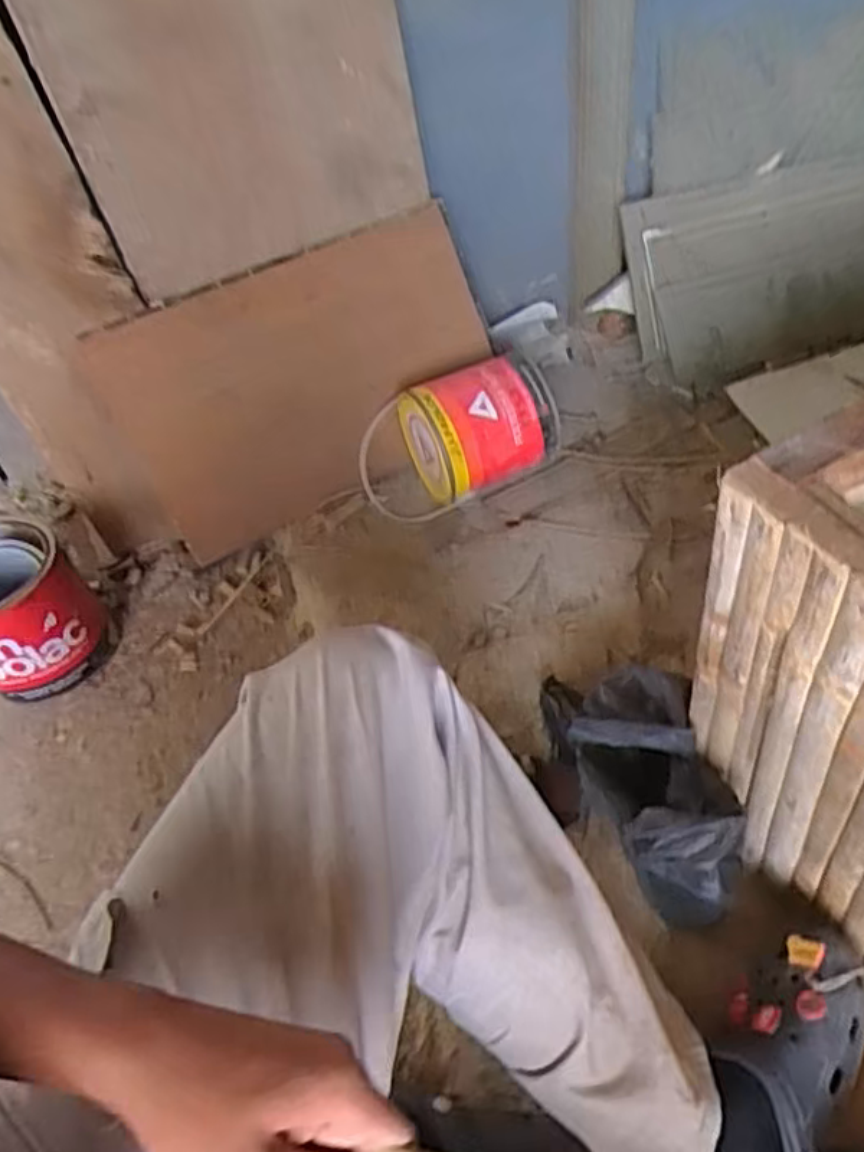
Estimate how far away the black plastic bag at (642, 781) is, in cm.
76.9
